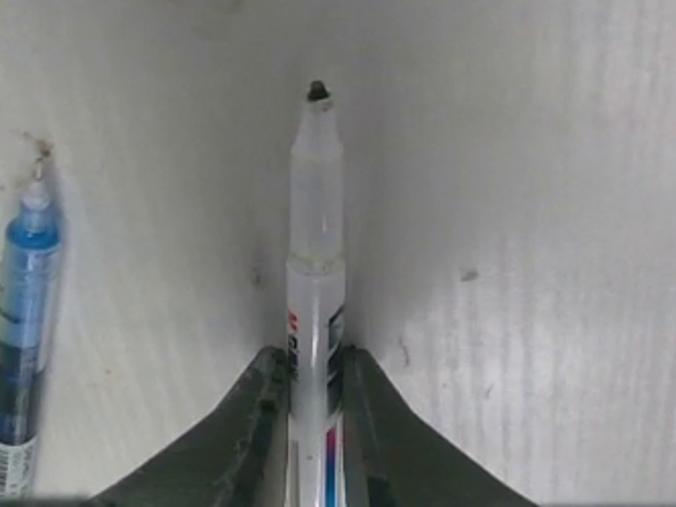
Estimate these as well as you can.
Estimate the true distance between the surface at <248, 280> and the surface at <277, 248>.
=> 0.9 cm
Does the surface at <553, 406> fall at a range of less than 8 cm from the camera? (Y/N)
=> N
Tell me the distance from the viewpoint to the surface at <277, 248>.
=> 13.6 cm
If I'm looking through this camera, how far away is the surface at <346, 220>?
=> 13.2 cm
Please determine how far apart the surface at <3, 19> and the surface at <553, 406> are.
=> 11.6 cm
What's the depth to the surface at <504, 366>?
=> 14.6 cm
Quick one: depth of the surface at <94, 297>?
=> 14.6 cm
